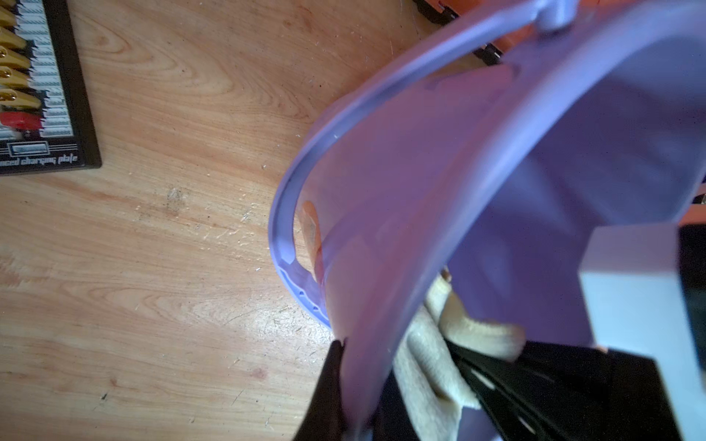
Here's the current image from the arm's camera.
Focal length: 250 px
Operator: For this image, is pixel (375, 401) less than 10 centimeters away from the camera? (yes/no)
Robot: Yes
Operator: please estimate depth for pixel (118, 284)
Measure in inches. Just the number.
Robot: 9.1
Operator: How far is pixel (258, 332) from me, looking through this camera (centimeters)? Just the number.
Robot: 26.6
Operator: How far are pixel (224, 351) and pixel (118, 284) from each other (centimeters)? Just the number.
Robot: 11.5
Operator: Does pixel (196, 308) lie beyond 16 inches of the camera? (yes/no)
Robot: No
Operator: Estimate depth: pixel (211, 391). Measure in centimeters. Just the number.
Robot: 26.0
